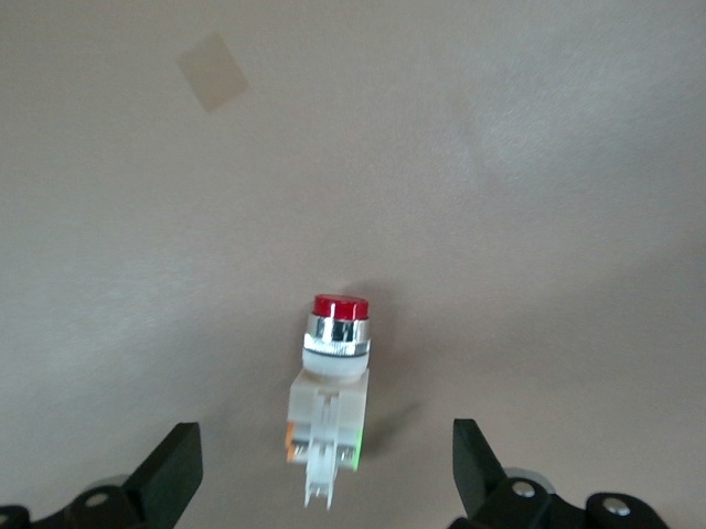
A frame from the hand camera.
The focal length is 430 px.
Gripper vs the red button in the camera picture: move up or move down to point straight at it?
=> up
